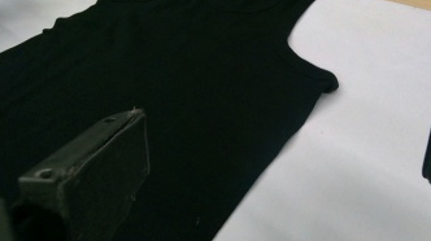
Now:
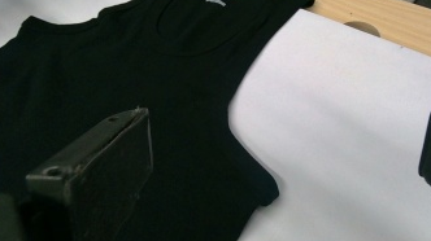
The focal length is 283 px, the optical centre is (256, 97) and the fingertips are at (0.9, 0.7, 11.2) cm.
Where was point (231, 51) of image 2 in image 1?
[281, 10]
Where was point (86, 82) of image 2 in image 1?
[163, 29]
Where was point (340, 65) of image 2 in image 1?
[369, 17]
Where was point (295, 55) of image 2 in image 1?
[333, 12]
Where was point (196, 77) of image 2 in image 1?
[256, 24]
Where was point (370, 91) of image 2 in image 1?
[396, 31]
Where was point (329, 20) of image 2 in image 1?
out of view
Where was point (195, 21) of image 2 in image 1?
out of view
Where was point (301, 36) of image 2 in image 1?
[335, 2]
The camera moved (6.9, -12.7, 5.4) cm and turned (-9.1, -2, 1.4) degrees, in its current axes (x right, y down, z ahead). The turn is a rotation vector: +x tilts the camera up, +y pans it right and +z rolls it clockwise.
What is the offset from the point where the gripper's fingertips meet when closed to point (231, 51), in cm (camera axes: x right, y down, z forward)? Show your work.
Same point in image 1: (281, 10)
Lens distortion: small
Without the rotation = (281, 10) rotated by (9.1, 2, -1.4) degrees = (290, -43)
Disparity in y = -43 - 51 = -94 px
Pixels from centre = -43 - 97 = -140 px
Depth = (focal length * move down - pixels from centre * move ahead) / disparity = (283 * (-12.7) - (-140) * 5.4) / (-94) = (-3594.1 - (-756)) / (-94) = -2838.1 / (-94) = 30.2 cm
Right of the camera = (x - centre x) * depth / focal length = (231 - 256) * 30.2 / 283 = -2.7 cm
Down from the camera = (y - centre y) * depth / focal length = (51 - 97) * 30.2 / 283 = -4.9 cm
From the fingertips = (right, down, depth) - fingertips = (-2.7, -4.9, 30.2) - (0.9, 0.7, 11.2) = (-3.6, -5.6, 19.0) cm
Would closing now pinch that exact spot? no
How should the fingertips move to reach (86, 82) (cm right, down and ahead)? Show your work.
Same point in image 1: (163, 29)
Lens distortion: small
Without the rotation = (163, 29) rotated by (9.1, 2, -1.4) degrees = (167, -17)
Disparity in y = -17 - 82 = -99 px
Pixels from centre = -17 - 97 = -114 px
Depth = (focal length * move down - pixels from centre * move ahead) / disparity = (283 * (-12.7) - (-114) * 5.4) / (-99) = (-3594.1 - (-615.6)) / (-99) = -2978.5 / (-99) = 30.1 cm
Right of the camera ~ -18.3 cm
Down from the camera ~ -1.6 cm
From the fingertips = (right, down, depth) - fingertips = (-18.3, -1.6, 30.1) - (0.9, 0.7, 11.2) = (-19.2, -2.3, 18.9) cm
Would closing now pinch that exact spot? no
